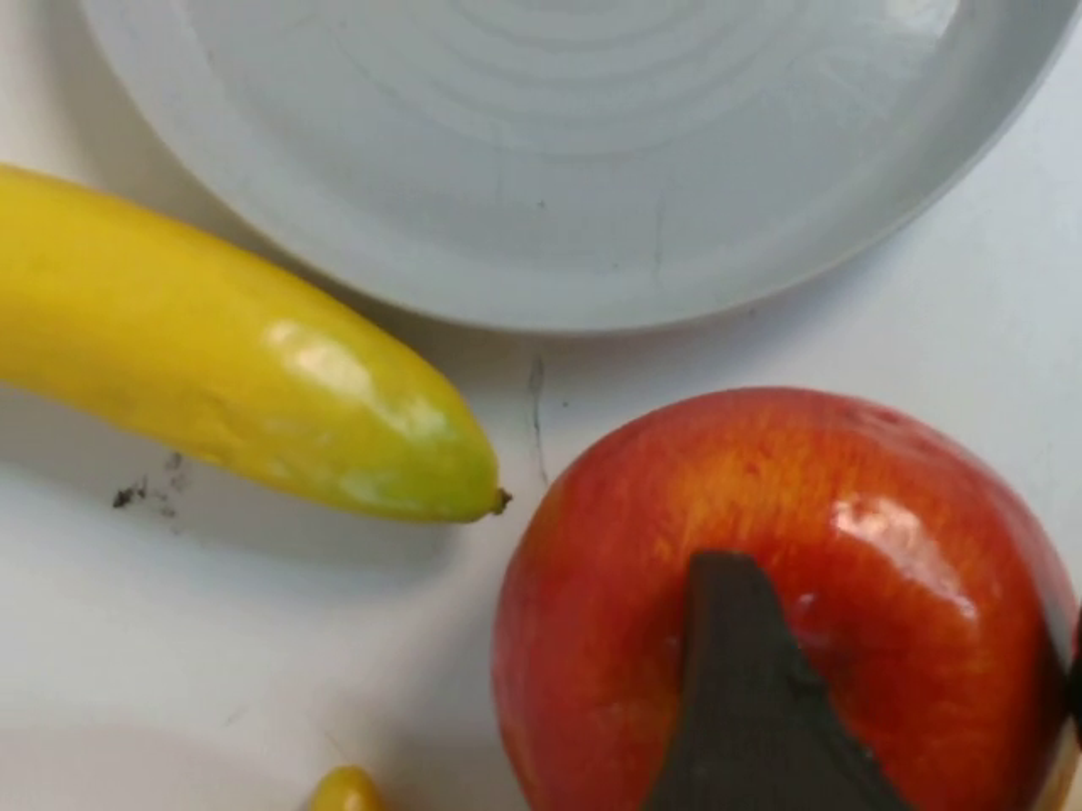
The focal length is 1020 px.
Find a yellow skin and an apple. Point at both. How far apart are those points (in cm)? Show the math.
Yellow skin: at (144, 321), depth ≈ 16.4 cm
Apple: at (925, 592), depth ≈ 11.4 cm
Offset in the image plane ≈ 11.1 cm
Depth offset = 16.4 − 11.4 = 5.0 cm
Total distance = √(offset in the image plane² + depth offset²) = √(11.1² + 5.0²) = 12.2 cm
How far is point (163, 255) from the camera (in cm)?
16.9
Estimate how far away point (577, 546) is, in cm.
12.7
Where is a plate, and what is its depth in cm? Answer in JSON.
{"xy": [572, 168], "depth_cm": 19.4}
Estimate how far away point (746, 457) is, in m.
0.123
